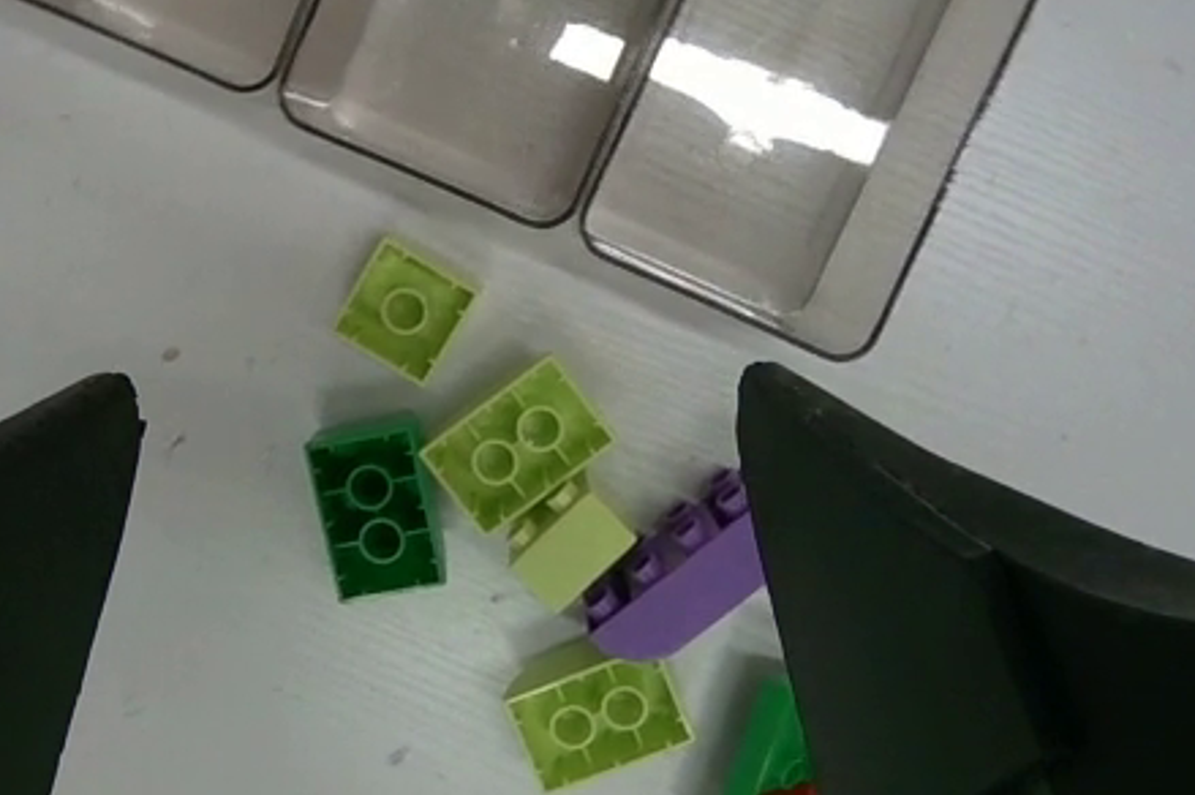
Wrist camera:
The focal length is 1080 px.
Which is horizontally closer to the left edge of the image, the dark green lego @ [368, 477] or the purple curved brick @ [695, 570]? the dark green lego
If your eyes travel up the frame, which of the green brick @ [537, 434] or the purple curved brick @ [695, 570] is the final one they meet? the green brick
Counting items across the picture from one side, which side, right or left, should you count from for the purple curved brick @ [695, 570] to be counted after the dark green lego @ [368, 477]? left
